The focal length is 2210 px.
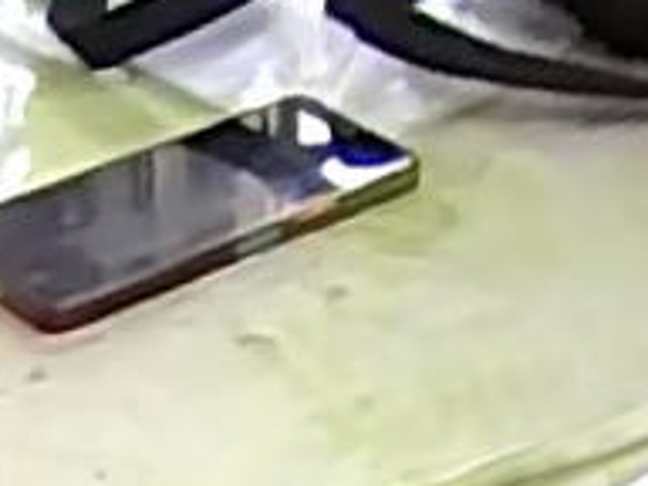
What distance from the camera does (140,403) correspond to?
707 millimetres

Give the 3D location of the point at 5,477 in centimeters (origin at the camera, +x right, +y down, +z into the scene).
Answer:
(-9.5, 7.0, 67.3)

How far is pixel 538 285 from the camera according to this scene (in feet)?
2.407

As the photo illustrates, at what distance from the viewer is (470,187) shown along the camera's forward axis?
2.661ft

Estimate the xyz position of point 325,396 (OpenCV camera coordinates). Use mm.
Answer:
(1, 48, 692)

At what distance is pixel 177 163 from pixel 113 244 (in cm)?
6.4

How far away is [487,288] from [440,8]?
18.3cm

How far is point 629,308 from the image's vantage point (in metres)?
0.718

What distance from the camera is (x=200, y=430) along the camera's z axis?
684mm

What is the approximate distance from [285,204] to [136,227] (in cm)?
5.4

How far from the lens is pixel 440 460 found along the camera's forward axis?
0.677 metres

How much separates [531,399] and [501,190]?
12.6cm

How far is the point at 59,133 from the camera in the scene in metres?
0.872

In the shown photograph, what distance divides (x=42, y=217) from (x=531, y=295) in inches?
7.58

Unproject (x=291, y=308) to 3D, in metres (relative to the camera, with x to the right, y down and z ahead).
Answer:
(-0.011, 0.022, 0.742)

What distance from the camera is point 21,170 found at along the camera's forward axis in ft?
2.856

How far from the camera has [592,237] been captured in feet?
2.497

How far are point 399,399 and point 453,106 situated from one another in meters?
0.186
